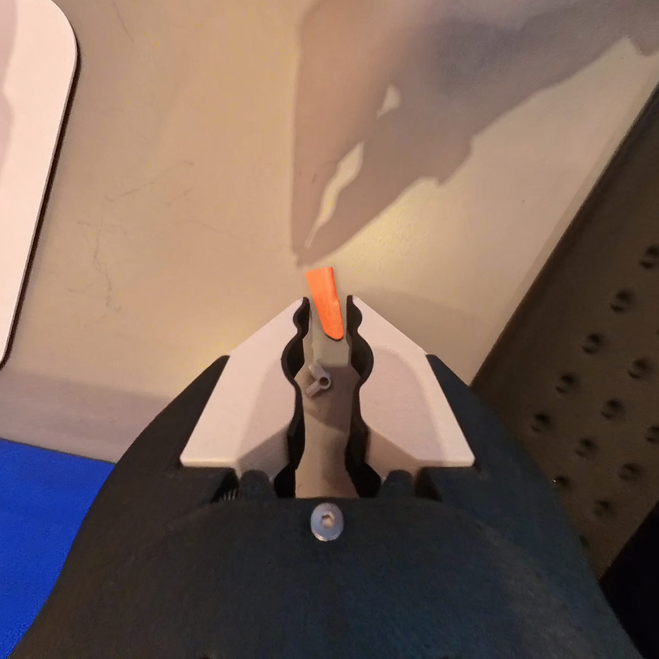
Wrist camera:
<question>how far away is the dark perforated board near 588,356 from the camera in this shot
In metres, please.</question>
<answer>It's 0.127 m away.</answer>
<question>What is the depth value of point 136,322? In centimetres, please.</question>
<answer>I'd say 16.4 cm.</answer>
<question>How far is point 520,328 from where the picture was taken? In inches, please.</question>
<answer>The camera is 5.4 in from point 520,328.</answer>
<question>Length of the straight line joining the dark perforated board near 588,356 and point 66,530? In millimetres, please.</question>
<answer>I'd say 233 mm.</answer>
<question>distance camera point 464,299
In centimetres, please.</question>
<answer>Somewhere near 14.9 cm.</answer>
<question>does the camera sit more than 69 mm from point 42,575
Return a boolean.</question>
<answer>True</answer>
